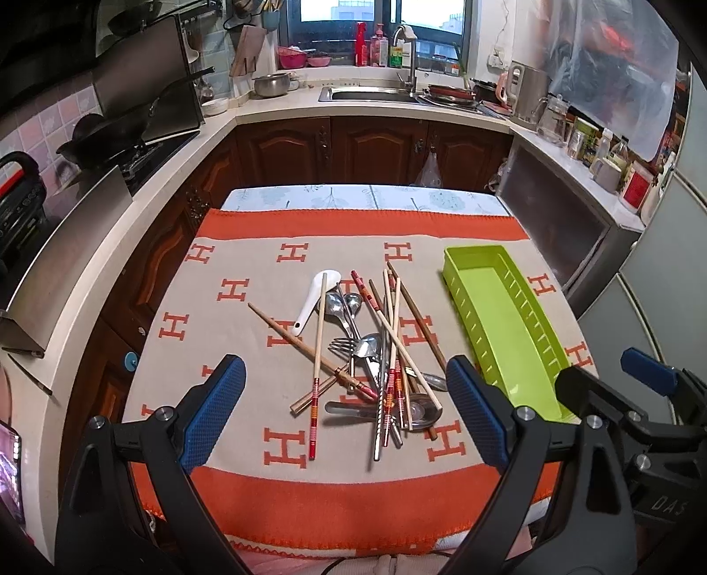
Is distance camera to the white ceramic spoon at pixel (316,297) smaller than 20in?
Yes.

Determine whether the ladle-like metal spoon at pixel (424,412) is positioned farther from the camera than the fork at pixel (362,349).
No.

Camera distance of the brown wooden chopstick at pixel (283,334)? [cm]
34.3

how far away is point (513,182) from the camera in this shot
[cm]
90.3

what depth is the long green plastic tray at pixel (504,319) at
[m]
0.356

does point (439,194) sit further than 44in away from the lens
No.

